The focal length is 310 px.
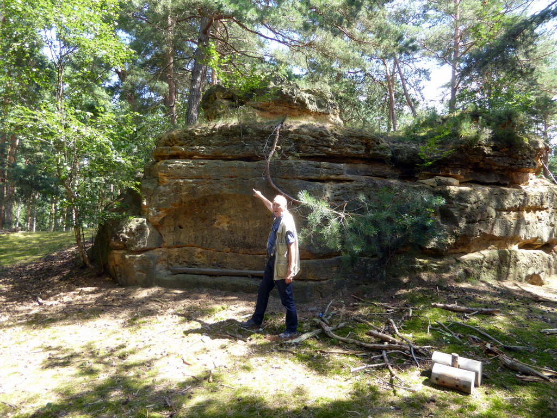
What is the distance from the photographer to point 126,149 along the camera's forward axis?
25.3 feet

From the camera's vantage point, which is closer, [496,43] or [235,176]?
[235,176]

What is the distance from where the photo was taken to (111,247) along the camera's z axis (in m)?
6.90

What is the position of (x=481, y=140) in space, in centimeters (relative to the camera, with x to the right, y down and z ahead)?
(492, -166, 756)

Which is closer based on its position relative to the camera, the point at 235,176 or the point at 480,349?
the point at 480,349

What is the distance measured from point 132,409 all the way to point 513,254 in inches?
325

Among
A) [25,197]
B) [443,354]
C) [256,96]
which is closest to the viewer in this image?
[443,354]

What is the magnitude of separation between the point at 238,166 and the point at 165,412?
15.4ft

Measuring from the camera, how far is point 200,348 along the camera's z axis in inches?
169

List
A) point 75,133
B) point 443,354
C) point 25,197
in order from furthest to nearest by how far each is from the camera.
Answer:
point 25,197 > point 75,133 > point 443,354

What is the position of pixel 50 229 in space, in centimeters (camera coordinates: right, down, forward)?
(-1859, 167, 2541)

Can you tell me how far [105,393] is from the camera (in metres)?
3.28

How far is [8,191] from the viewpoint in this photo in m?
19.6

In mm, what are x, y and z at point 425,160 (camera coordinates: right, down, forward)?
(3557, -1181, 7547)

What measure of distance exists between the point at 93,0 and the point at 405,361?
8538 mm

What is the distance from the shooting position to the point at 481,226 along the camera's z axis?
7059 mm

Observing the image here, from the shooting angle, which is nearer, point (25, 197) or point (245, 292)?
point (245, 292)

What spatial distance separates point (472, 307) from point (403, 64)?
14763 mm

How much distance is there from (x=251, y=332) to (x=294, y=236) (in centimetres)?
165

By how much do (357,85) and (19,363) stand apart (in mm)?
15714

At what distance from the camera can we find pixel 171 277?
6727mm

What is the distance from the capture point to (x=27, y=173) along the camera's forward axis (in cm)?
1672

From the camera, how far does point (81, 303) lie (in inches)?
235
